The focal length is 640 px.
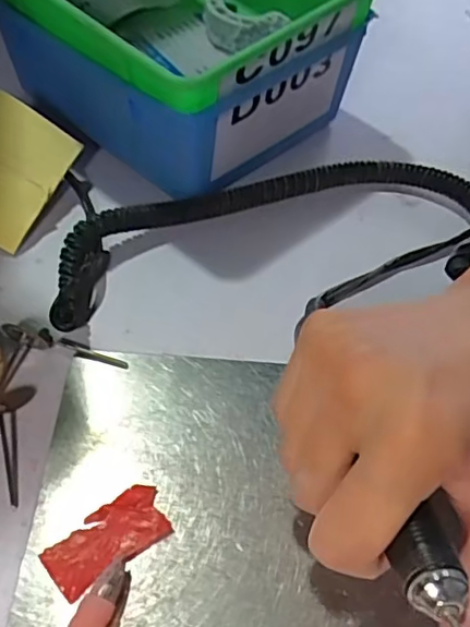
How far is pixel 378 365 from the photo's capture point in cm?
18.7

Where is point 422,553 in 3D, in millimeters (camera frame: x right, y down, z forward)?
(50, 64, 163)

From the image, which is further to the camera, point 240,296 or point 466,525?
point 240,296

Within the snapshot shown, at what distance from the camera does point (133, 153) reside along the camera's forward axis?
1.159 feet

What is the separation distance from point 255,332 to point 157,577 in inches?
4.89

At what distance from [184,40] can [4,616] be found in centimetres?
33.4

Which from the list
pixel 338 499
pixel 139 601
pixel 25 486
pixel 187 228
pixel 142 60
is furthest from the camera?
pixel 187 228

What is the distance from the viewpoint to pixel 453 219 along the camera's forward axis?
0.369m

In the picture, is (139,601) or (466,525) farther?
(139,601)

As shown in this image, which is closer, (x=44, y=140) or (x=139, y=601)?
(x=139, y=601)

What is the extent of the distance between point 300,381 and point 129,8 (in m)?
0.292

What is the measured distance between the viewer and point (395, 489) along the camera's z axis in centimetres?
17.0

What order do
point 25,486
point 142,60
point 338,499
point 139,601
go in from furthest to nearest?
point 142,60 → point 25,486 → point 139,601 → point 338,499

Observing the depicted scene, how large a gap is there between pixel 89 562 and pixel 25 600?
26 mm

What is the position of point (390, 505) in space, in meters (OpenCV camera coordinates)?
(0.043, 0.053, 0.169)

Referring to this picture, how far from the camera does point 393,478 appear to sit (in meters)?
0.170

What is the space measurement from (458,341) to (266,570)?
0.353 ft

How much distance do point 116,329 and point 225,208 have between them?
9.8 centimetres

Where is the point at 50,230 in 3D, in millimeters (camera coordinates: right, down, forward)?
(-97, -42, 344)

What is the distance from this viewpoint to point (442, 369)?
18.7 centimetres

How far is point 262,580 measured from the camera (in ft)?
0.741

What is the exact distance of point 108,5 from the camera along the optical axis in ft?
1.321

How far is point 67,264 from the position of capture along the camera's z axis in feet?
1.002
